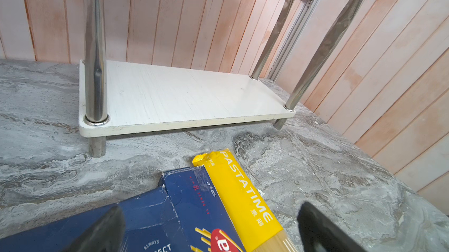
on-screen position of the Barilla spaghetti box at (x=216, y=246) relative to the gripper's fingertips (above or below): Below.
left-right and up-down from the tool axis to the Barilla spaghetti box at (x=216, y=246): 1 centimeter to the right, then 12 centimeters down.
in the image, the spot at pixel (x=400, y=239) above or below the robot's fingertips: Below.
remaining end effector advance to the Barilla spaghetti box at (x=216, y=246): 5 centimeters.
